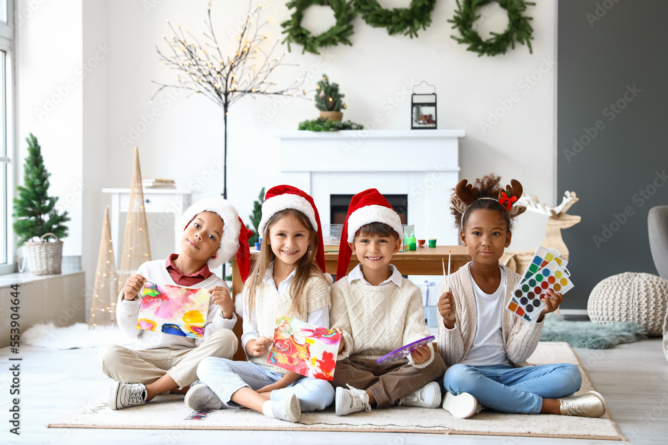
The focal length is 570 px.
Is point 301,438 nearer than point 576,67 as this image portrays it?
Yes

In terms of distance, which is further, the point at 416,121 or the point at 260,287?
the point at 416,121

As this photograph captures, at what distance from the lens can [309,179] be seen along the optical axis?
4273 mm

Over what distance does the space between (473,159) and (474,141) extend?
0.44ft

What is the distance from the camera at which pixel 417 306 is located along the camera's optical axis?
2045 mm

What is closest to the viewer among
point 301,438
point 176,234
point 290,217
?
point 301,438

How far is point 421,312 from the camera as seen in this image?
2045 millimetres

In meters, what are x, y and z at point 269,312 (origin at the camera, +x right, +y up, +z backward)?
(-0.23, -0.32, -2.05)

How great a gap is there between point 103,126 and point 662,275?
395 cm

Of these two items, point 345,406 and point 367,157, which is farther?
point 367,157

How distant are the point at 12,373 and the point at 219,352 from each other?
3.71 ft

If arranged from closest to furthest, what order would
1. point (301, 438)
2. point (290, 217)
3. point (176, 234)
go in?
point (301, 438) → point (290, 217) → point (176, 234)

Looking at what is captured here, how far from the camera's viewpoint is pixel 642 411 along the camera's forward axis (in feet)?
6.51

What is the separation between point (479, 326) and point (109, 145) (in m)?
3.40

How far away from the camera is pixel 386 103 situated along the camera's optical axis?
4367 mm

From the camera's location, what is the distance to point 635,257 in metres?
4.18

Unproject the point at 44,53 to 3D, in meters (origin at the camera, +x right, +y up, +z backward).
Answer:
(-1.94, 1.13, -3.85)

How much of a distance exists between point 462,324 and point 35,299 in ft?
8.42

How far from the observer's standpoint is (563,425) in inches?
69.6

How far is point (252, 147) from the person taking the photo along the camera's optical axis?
4.45 meters

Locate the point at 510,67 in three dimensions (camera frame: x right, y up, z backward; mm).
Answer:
(1313, 1156, -4285)

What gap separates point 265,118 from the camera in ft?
14.5

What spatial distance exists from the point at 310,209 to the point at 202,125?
101 inches
